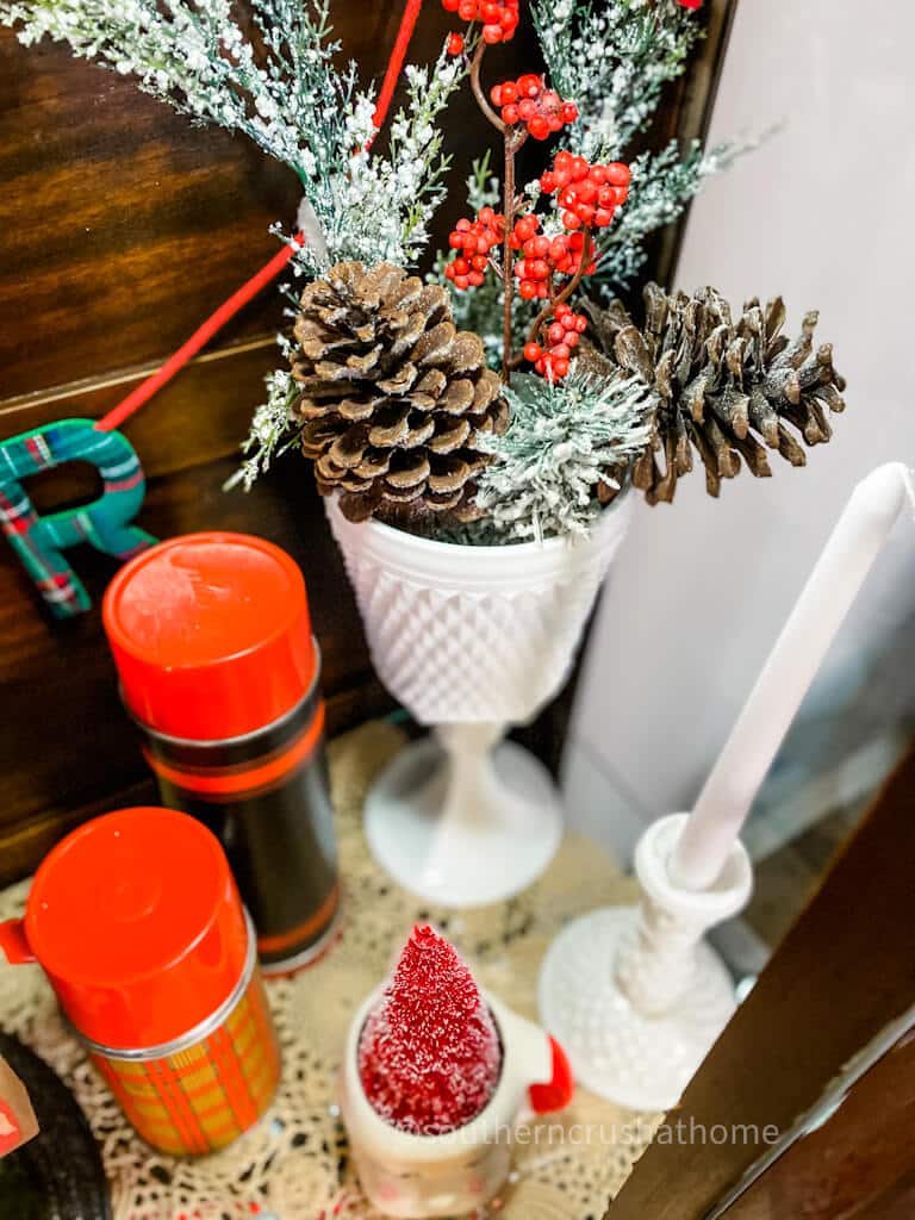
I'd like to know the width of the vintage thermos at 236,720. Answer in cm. 7.3cm
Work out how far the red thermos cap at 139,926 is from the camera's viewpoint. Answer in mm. 567mm
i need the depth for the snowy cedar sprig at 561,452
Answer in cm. 55.7cm
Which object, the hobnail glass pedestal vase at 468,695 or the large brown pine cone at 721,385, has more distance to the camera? the hobnail glass pedestal vase
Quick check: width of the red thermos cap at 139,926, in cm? 8.0cm
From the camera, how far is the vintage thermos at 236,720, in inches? 23.6in
